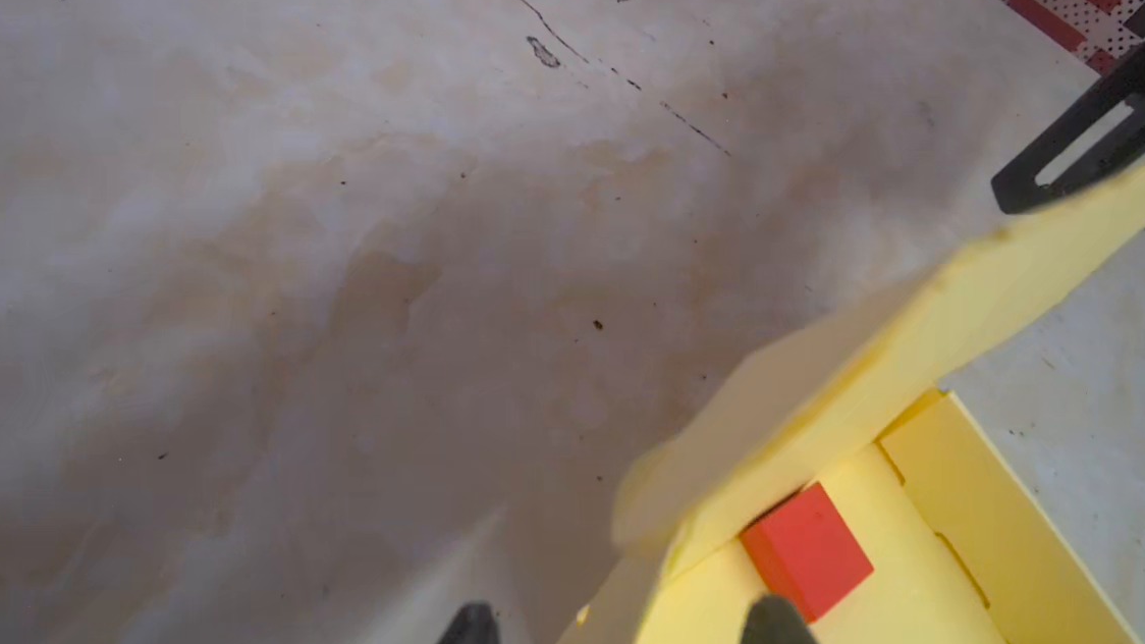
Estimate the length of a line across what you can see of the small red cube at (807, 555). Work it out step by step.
Real span ≈ 3.2 cm
Opposite edges: (765, 583), (849, 529)
Span in the image = sqrt((849 - 765)^2 + (583 - 529)^2) = 100 px
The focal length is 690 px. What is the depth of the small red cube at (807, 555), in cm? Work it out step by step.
Distance = focal length * real span / span in the image = 690 * 3.2 / 100 = 22.1 cm
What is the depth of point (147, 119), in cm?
24.7
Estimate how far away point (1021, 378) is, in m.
0.32
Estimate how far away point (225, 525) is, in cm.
18.6
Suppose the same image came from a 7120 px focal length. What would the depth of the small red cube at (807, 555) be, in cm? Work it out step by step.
Distance = focal length * real span / span in the image = 7120 * 3.2 / 100 = 227.8 cm
